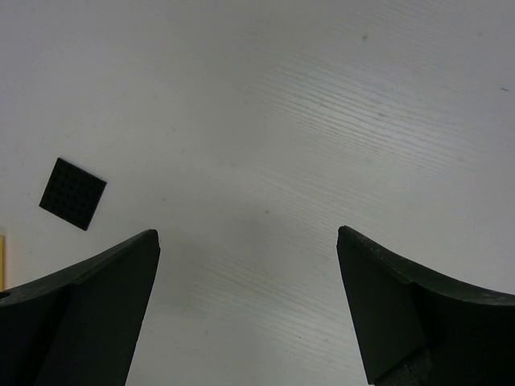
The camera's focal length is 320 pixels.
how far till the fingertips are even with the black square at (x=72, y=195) Still 9.6 centimetres.
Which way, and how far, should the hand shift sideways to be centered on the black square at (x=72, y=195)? Roughly 15.6 centimetres to the left.
